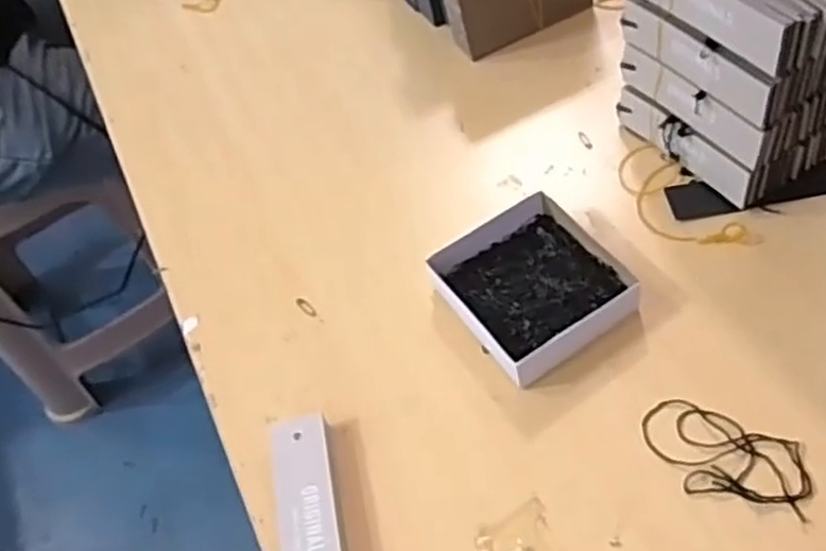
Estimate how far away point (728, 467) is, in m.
0.427
